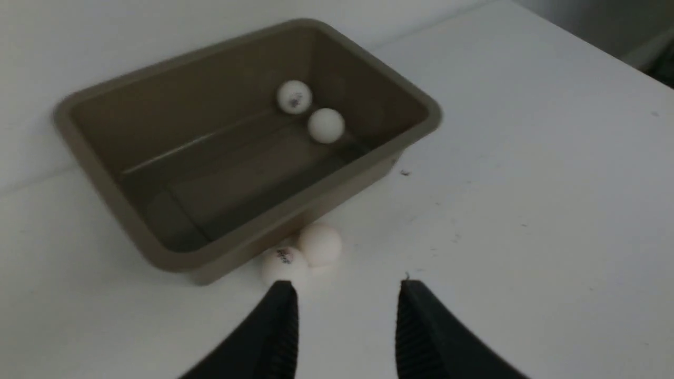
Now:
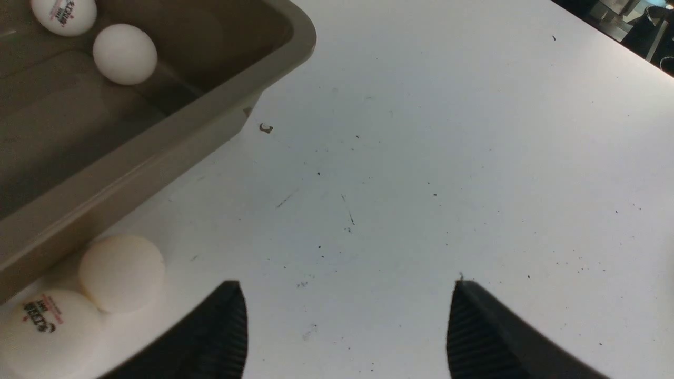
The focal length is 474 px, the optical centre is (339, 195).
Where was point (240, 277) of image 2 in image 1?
[383, 260]
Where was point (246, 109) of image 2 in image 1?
[393, 160]
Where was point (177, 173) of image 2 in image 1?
[350, 196]
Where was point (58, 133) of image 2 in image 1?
[286, 170]
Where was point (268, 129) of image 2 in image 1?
[407, 173]
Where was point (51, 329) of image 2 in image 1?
[288, 263]
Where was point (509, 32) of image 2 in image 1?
[612, 109]
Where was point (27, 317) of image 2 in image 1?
[278, 255]
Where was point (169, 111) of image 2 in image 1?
[347, 160]
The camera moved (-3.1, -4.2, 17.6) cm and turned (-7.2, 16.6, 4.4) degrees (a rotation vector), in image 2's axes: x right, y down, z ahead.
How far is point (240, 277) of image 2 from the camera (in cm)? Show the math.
In image 1: (383, 260)
Lens distortion: small
Corrected for the turn = (383, 260) rotated by (7.2, -16.6, -4.4) degrees = (247, 202)
Shift in y = 202 - 277 = -75 px
Pixels from centre = 202 - 195 = 7 px
Depth = (focal length × move down - pixels from centre × move ahead) / shift = (474 × (-4.2) - 7 × 17.6) / (-75) = (-1990.8 - 123.2) / (-75) = -2114 / (-75) = 28.2 cm
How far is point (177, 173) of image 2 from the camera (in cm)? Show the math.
In image 1: (350, 196)
Lens distortion: small
Corrected for the turn = (350, 196) rotated by (7.2, -16.6, -4.4) degrees = (207, 139)
Shift in y = 139 - 173 = -34 px
Pixels from centre = 139 - 195 = -56 px
Depth = (focal length × move down - pixels from centre × move ahead) / shift = (474 × (-4.2) - (-56) × 17.6) / (-34) = (-1990.8 - (-985.6)) / (-34) = -1005.2 / (-34) = 29.6 cm
